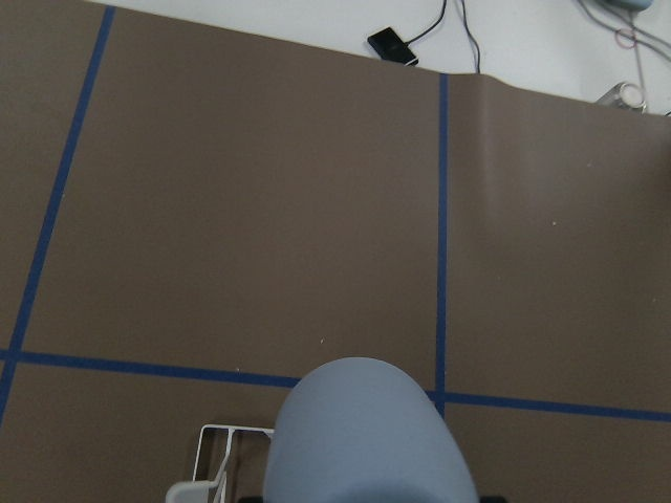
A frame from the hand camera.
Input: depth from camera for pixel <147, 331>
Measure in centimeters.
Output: 46.5 cm
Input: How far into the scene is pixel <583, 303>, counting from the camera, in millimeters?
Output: 559 mm
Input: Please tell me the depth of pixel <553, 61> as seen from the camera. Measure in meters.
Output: 0.795 m
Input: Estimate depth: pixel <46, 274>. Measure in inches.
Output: 18.2 in
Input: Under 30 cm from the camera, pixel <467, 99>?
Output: no
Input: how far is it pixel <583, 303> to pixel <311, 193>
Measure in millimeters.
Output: 336 mm
